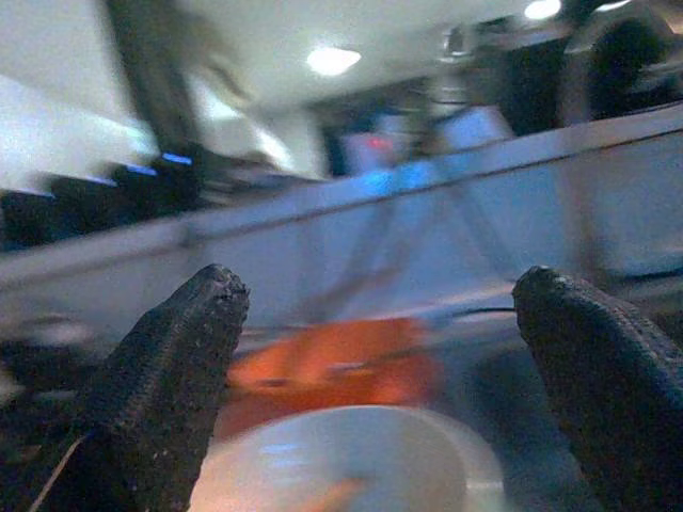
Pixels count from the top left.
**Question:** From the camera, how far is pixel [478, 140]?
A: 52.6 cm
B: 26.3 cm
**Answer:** A: 52.6 cm

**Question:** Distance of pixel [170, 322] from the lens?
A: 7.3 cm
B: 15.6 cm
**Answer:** A: 7.3 cm

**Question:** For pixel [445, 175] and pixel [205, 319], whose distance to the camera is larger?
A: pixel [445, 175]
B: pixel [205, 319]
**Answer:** A: pixel [445, 175]

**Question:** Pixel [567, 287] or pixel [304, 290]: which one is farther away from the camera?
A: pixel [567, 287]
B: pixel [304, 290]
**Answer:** B: pixel [304, 290]

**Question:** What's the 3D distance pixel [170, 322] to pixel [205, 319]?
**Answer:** 0.8 cm

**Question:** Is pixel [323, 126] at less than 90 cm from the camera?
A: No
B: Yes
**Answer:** B: Yes

